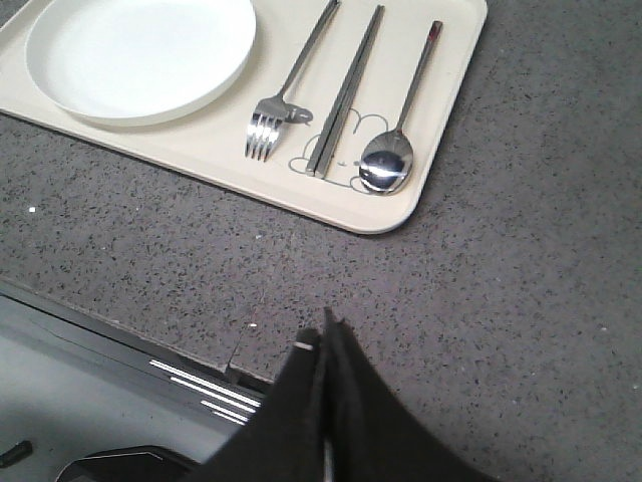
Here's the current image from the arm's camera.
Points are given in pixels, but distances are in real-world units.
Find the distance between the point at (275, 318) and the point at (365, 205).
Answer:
100 mm
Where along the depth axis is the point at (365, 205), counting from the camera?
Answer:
340 mm
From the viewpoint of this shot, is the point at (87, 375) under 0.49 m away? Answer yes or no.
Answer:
no
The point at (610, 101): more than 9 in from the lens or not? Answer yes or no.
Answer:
yes
